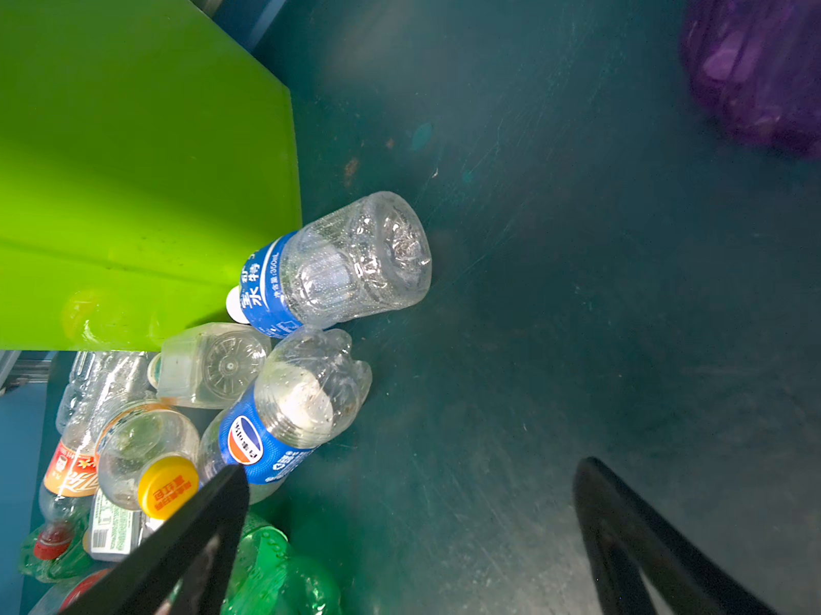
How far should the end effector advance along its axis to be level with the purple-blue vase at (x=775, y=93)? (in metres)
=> 0.057 m
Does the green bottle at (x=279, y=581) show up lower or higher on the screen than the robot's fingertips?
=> lower
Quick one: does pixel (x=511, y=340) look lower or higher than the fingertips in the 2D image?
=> higher
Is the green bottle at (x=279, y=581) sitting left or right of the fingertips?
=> left
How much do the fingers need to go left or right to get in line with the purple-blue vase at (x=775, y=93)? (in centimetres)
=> right by 11.7 cm
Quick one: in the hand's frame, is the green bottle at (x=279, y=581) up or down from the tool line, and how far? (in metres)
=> down by 0.160 m
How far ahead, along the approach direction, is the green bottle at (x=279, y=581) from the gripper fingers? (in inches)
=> 2.0 in
